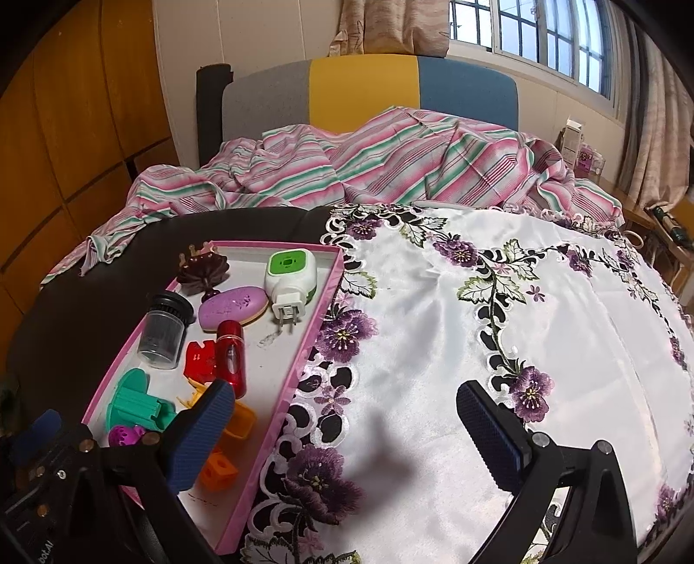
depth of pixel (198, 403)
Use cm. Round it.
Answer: 9
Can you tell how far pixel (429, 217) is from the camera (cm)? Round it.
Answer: 40
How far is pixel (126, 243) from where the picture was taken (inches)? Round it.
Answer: 17
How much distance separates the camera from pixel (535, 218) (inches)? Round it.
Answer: 15
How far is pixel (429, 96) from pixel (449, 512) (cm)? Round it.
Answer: 102
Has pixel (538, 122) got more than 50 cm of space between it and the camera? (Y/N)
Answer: Y
